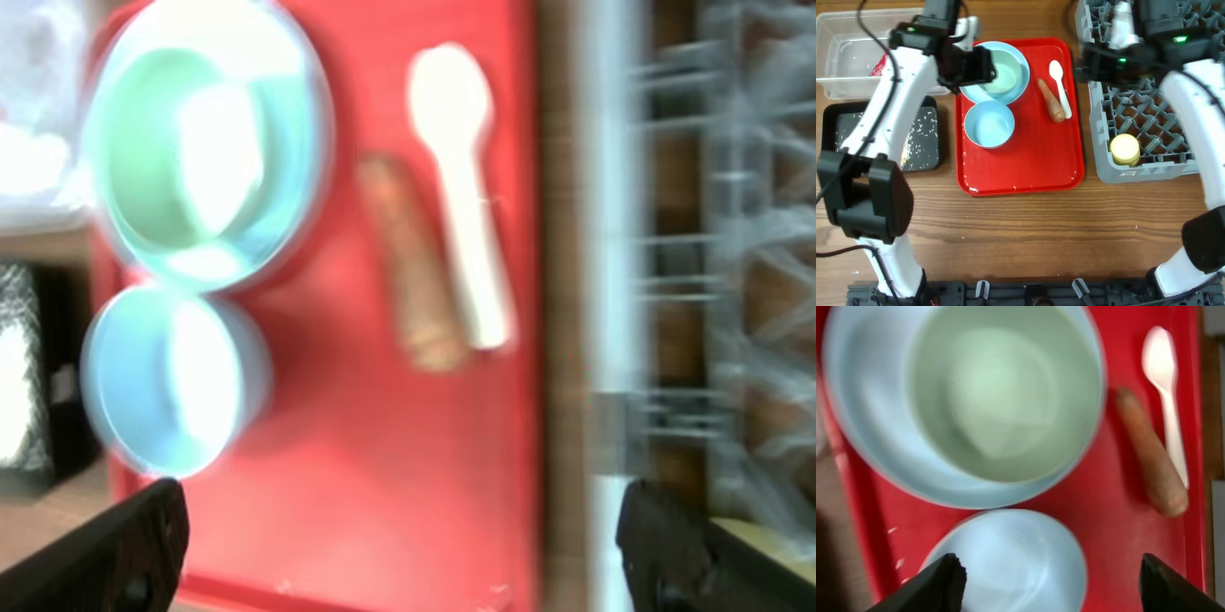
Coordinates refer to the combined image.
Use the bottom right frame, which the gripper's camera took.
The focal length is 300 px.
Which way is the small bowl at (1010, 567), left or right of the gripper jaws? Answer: Confirmed: left.
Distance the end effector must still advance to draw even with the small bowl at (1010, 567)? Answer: Something like 111 millimetres.
